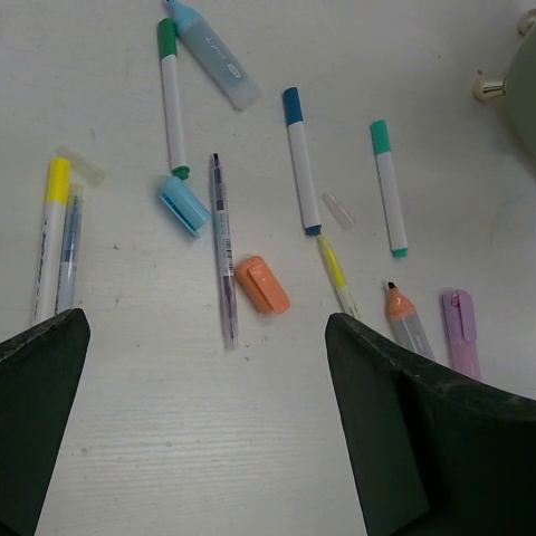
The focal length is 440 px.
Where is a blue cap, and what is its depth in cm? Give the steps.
Pixel: (175, 194)
Edge pixels: (164, 182), (203, 225)
Apparent size = √((203 − 164)² + (225 − 182)²) = 58 px
Actual size ≈ 3.9 cm
Distance from the camera = focal length × actual size ÷ apparent size = 440 × 3.9 ÷ 58 = 29.6 cm
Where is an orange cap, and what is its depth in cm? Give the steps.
Pixel: (267, 295)
Edge pixels: (244, 260), (279, 312)
Apparent size = √((279 − 244)² + (312 − 260)²) = 63 px
Actual size ≈ 4.5 cm
Distance from the camera = focal length × actual size ÷ apparent size = 440 × 4.5 ÷ 63 = 31.4 cm
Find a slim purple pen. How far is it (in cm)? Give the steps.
Pixel: (222, 233)
Edge pixels: (216, 153), (232, 348)
Apparent size = √((232 − 216)² + (348 − 153)²) = 196 px
Actual size ≈ 14.5 cm
Distance from the camera = focal length × actual size ÷ apparent size = 440 × 14.5 ÷ 196 = 32.6 cm
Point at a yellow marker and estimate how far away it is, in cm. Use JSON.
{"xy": [336, 276], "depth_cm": 35.1}
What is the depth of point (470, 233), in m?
0.417
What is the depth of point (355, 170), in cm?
37.8
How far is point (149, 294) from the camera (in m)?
0.301
